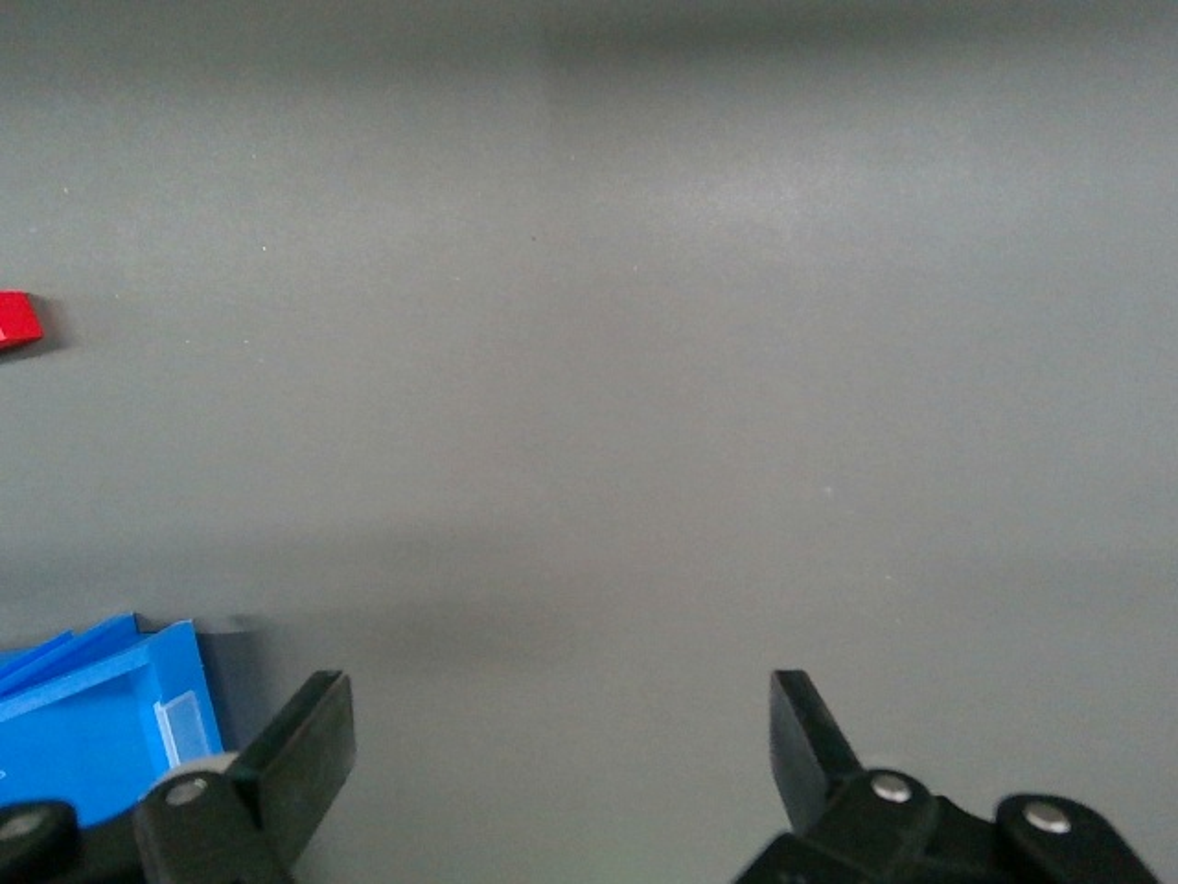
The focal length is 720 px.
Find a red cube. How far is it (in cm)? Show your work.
Location: (13, 321)
Opposite edges: (22, 291), (22, 345)
Apparent size = 345 - 291 = 54 px
Physical size ≈ 4.1 cm
Depth = focal length · physical size / apparent size = 720 · 4.1 / 54 = 54.7 cm
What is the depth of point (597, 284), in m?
0.520
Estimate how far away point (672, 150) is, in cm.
50.2
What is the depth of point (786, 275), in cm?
51.6
